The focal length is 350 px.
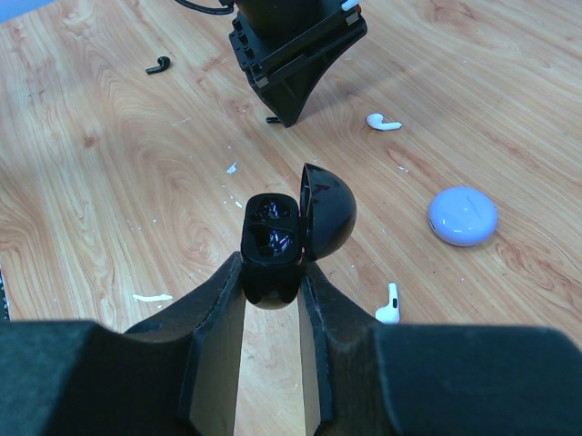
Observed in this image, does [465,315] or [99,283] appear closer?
[465,315]

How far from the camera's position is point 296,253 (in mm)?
118

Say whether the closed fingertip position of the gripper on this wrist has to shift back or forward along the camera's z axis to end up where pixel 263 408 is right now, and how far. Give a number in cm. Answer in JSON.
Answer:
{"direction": "forward", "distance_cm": 8.7}

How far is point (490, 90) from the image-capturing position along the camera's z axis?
13.93 inches

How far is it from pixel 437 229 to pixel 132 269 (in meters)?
0.253

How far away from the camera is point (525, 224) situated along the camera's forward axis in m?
0.279

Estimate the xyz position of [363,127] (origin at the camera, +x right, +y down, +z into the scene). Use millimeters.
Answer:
(74, -87, 349)

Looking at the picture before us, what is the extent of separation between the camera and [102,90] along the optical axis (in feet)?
1.408

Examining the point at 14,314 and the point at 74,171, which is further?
the point at 74,171

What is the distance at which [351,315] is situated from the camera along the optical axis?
8.3cm

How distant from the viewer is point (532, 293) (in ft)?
0.827

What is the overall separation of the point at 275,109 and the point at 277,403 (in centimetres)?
24.3

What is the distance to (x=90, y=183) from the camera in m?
0.356

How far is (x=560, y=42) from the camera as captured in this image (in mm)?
376

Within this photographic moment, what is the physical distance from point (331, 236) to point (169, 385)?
68mm

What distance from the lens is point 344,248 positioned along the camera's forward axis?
28.8 cm

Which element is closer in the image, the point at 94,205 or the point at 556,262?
the point at 556,262

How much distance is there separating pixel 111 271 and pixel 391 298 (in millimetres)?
232

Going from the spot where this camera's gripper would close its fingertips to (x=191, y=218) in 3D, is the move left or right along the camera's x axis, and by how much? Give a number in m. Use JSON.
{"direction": "left", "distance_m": 0.081}

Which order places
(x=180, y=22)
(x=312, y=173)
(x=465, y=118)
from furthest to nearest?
(x=180, y=22), (x=465, y=118), (x=312, y=173)

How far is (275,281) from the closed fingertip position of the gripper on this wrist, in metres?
0.030

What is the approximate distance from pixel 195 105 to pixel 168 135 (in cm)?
4.9

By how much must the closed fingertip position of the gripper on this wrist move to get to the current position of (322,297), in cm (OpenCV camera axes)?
(1.6, 0.3, -5.4)

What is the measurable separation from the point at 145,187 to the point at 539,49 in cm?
43.6

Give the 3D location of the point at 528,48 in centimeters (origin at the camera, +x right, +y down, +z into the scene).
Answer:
(25.9, -18.0, 37.7)

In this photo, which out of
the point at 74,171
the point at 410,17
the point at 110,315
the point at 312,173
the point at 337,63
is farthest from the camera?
the point at 410,17

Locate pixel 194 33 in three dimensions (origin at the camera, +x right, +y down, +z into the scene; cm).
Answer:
(-12.5, -24.2, 46.6)
